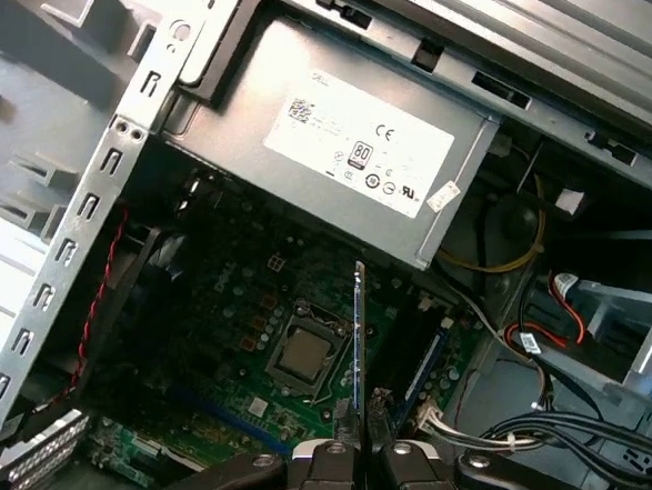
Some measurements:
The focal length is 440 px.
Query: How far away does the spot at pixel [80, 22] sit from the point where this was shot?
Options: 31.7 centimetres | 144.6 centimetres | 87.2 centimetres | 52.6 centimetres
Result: 31.7 centimetres
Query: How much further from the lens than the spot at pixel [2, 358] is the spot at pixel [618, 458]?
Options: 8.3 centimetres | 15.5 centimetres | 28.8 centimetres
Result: 15.5 centimetres
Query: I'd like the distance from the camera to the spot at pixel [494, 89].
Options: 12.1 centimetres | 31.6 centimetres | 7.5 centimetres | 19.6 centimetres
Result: 19.6 centimetres
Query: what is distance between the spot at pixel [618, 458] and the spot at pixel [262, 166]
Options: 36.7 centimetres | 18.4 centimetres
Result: 36.7 centimetres
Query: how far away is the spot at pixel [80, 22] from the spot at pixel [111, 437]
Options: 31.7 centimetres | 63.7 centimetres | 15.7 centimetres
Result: 31.7 centimetres
